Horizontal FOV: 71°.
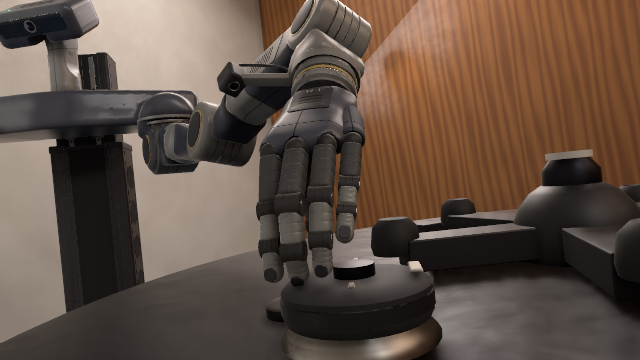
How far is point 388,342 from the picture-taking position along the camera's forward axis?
0.829ft

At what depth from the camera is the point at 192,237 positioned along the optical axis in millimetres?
2691

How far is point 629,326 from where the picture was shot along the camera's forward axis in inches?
10.43

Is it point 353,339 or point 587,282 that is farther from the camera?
point 587,282

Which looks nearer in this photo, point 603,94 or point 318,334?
point 318,334

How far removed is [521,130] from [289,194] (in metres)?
2.46

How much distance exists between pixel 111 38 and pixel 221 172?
1013 mm

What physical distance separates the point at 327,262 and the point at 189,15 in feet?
9.49

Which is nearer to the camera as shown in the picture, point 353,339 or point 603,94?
point 353,339

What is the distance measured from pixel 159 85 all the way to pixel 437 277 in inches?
97.64

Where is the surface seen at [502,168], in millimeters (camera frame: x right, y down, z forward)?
(1029, -65, 2516)

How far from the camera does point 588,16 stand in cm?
225.4

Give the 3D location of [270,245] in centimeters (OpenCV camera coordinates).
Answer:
(-3.2, 4.3, 29.3)

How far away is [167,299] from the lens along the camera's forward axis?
46.1 centimetres

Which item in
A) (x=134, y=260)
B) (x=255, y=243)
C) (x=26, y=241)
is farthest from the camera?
(x=255, y=243)

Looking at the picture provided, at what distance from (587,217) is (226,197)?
105.62 inches

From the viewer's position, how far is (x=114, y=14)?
2390 millimetres

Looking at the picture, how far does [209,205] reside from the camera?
2825 mm

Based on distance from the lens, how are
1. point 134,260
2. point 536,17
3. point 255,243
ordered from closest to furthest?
point 134,260, point 536,17, point 255,243

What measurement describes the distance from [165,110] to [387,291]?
0.78 meters

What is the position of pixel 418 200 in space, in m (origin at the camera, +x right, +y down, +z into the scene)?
(0.618, 0.129, 2.798)

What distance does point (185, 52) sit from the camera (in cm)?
277.4

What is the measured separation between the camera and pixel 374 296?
251 millimetres
